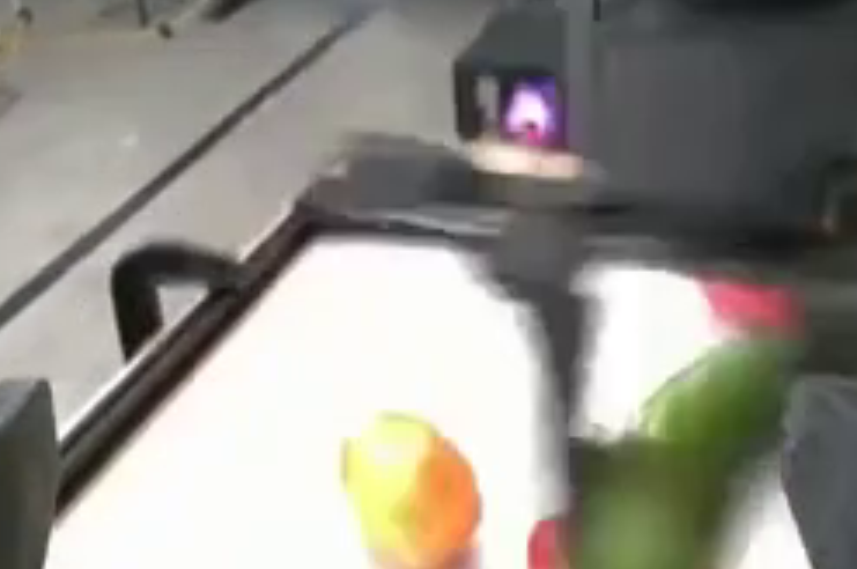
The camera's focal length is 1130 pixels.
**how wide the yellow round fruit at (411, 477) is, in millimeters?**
I'd say 52 millimeters.

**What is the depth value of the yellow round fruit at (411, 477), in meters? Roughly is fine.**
Depth: 0.48 meters.

